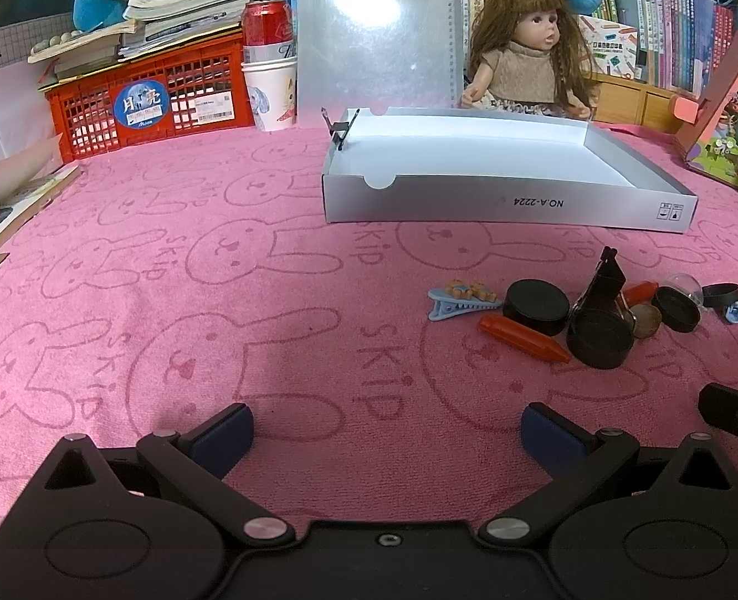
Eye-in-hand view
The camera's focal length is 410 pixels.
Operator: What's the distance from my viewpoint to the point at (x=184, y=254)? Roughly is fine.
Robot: 10 inches
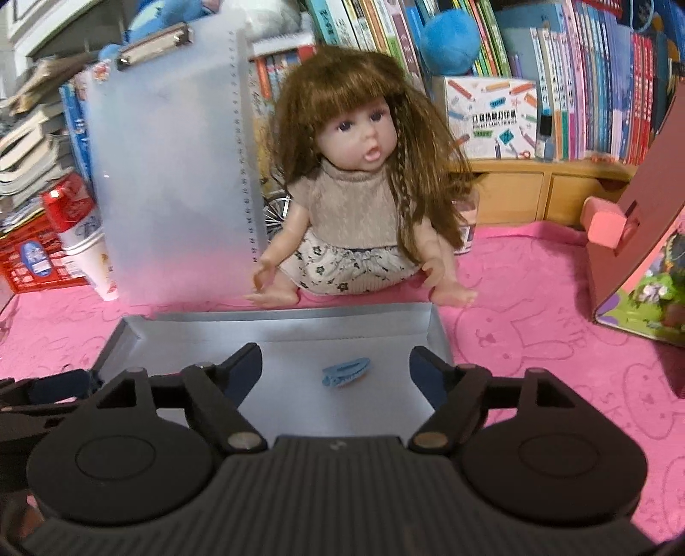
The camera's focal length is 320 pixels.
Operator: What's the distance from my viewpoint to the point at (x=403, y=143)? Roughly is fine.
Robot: 10 inches
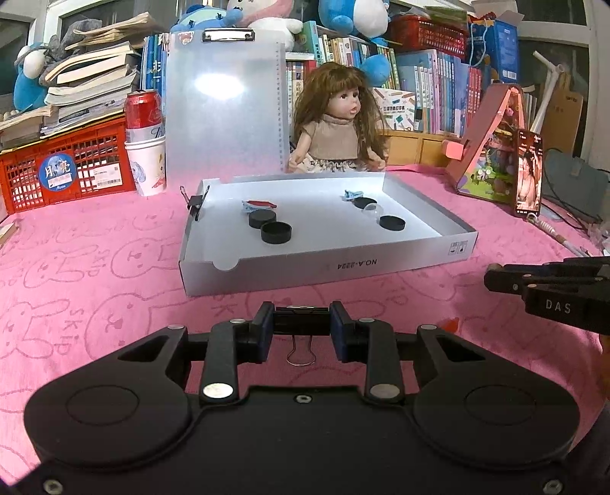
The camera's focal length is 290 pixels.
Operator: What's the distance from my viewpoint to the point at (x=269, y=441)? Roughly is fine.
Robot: 2 inches
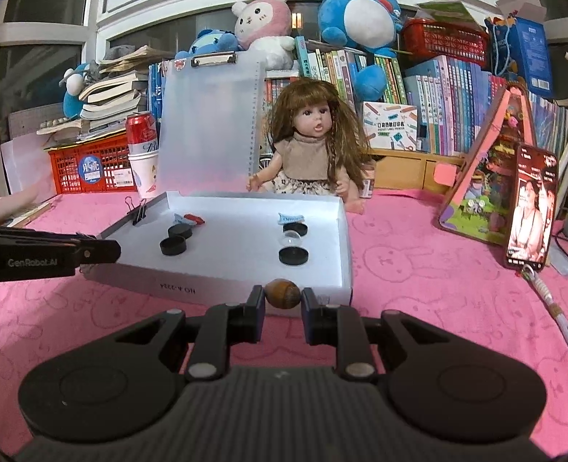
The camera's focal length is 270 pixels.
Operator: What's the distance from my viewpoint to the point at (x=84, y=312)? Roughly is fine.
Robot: 8 inches
